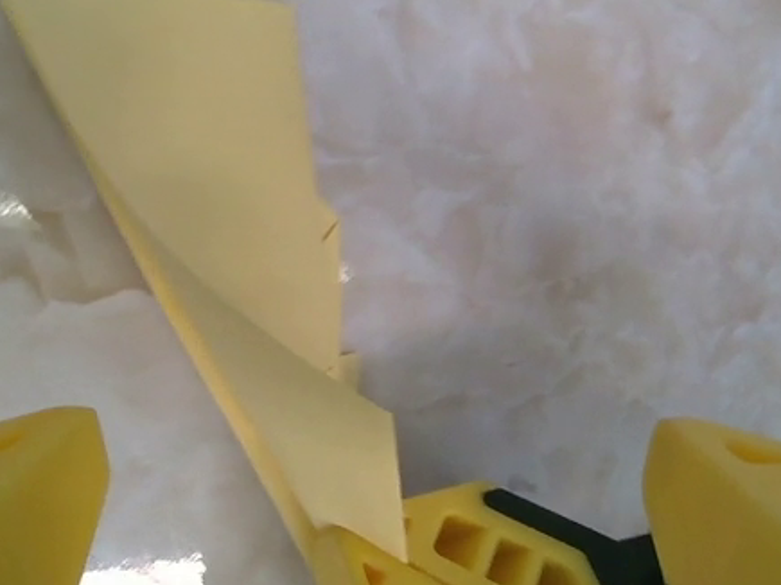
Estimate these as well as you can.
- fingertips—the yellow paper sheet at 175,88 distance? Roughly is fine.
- The gap is 11 cm.
